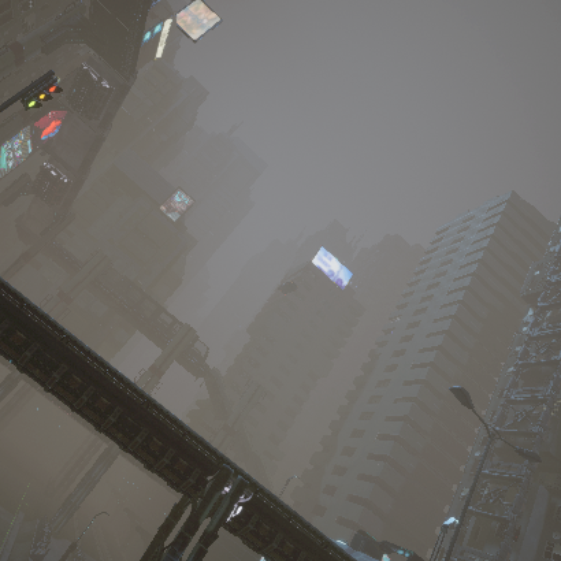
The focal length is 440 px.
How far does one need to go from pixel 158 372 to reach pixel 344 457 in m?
29.2

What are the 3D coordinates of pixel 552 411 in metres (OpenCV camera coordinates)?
(24.14, 11.89, 41.71)

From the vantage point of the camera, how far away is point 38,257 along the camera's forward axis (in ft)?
242

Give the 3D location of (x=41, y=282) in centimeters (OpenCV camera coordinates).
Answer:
(-4202, 44, 7282)

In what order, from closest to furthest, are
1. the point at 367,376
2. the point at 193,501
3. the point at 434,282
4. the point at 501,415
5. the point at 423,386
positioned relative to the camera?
the point at 193,501 < the point at 501,415 < the point at 423,386 < the point at 367,376 < the point at 434,282

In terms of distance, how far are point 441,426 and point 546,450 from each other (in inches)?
958

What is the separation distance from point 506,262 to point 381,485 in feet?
141

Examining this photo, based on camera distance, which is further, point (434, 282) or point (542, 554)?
point (434, 282)

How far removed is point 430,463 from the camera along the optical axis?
60.0m

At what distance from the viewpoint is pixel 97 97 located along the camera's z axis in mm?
45044

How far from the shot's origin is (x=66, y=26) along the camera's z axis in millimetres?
39790

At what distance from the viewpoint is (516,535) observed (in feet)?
117

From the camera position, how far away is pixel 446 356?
6618 cm

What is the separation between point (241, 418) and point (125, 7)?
5276cm

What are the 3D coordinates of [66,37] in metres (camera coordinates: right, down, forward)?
(-20.68, -23.20, 40.91)

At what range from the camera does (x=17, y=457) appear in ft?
230

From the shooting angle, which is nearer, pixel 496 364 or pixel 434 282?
pixel 496 364

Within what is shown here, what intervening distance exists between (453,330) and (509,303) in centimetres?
1409

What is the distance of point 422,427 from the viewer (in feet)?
195

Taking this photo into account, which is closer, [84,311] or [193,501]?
[193,501]

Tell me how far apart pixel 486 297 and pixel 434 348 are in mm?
13162

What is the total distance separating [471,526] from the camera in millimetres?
40723

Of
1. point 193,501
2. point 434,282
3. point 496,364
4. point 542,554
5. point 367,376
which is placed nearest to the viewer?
point 193,501
